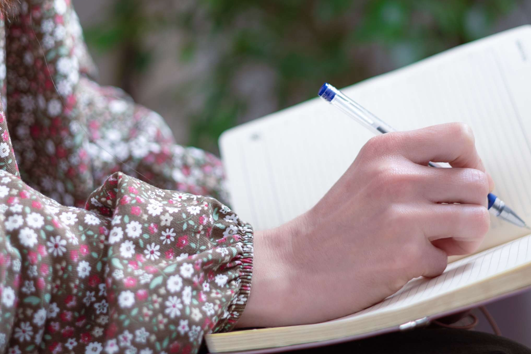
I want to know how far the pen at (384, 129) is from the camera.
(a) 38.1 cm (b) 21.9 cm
a
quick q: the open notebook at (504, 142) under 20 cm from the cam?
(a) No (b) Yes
a
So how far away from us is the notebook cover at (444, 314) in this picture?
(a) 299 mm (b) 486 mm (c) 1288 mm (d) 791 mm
a
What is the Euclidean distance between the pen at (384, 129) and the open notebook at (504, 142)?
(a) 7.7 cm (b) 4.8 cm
a
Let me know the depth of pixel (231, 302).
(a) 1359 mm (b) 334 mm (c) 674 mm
b
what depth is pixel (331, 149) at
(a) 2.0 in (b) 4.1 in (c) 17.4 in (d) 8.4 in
c
